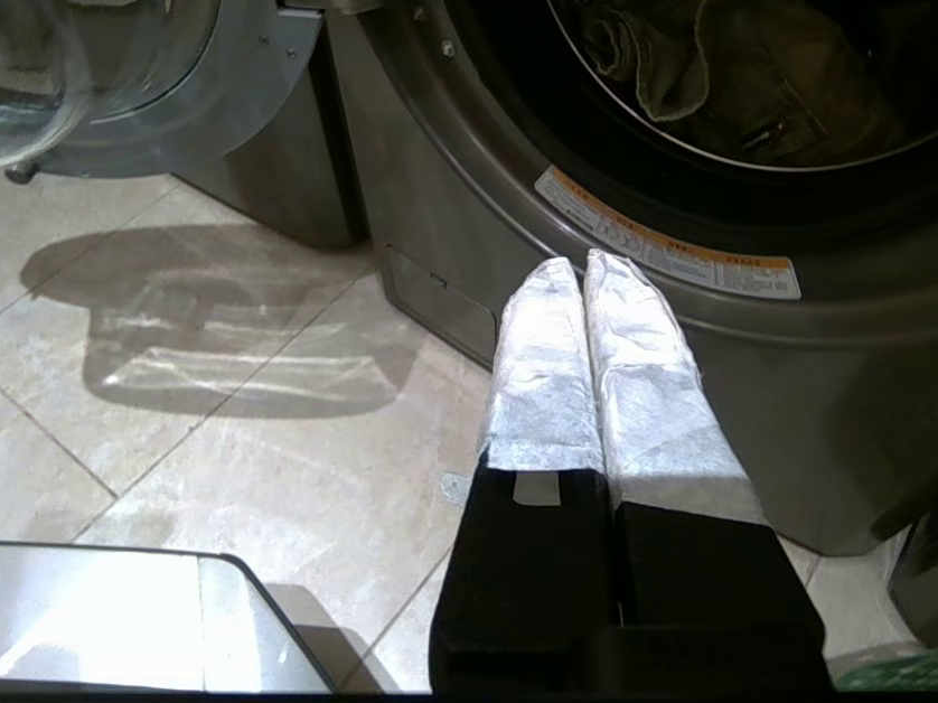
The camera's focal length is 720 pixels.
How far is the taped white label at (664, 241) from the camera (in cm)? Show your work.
Physical size ~ 23.3 cm
Opposite edges: (537, 191), (801, 295)
Apparent size = sqrt((801 - 537)**2 + (295 - 191)**2) = 284 px
Distance from the camera = focal length * physical size / apparent size = 720 * 23.3 / 284 = 59.1 cm
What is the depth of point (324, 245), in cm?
97.5
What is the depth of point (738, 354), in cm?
59.1
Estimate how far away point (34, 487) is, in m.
0.781
